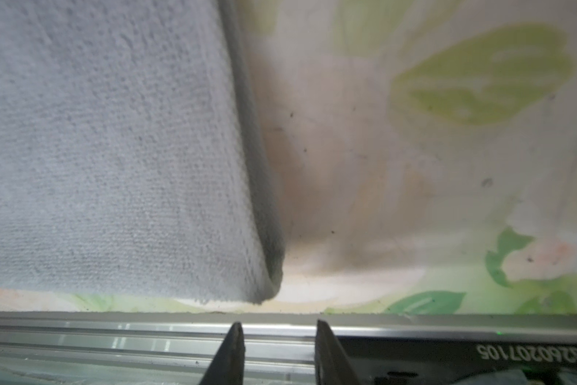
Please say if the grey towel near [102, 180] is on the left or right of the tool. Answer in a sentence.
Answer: With the gripper as reference, the grey towel near [102, 180] sits to the left.
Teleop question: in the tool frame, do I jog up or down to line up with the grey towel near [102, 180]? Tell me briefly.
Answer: Go up.
